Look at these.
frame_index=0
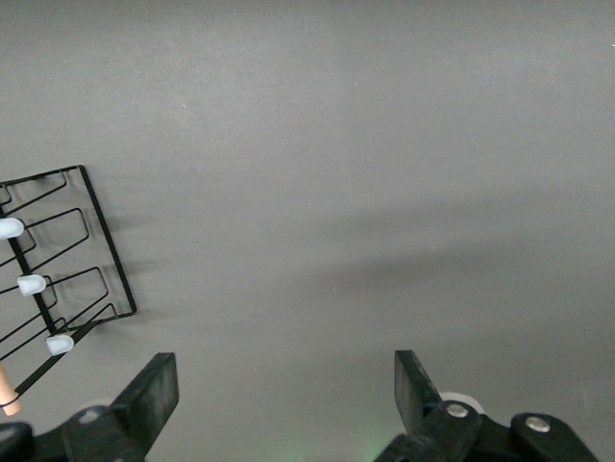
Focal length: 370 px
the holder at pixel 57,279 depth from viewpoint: 54.3 cm
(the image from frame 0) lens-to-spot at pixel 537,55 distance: 49.2 cm
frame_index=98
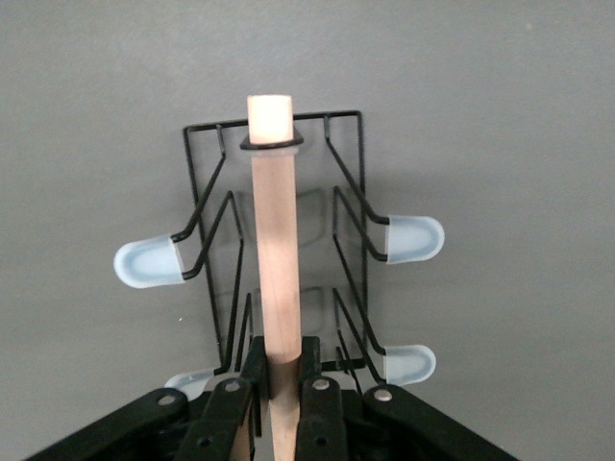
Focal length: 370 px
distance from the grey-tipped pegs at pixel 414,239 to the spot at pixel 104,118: 24.3 cm
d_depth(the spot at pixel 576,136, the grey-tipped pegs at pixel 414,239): 14.5 cm
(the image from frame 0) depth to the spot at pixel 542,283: 57.4 cm
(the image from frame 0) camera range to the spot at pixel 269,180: 52.0 cm
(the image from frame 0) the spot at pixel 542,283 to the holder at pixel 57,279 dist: 73.2 cm
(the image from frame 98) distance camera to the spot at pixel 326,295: 32.8 cm
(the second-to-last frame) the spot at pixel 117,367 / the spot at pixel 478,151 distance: 63.4 cm
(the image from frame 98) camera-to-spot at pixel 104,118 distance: 27.2 cm
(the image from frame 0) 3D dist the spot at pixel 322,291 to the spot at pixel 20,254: 43.7 cm
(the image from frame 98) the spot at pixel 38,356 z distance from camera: 32.4 cm
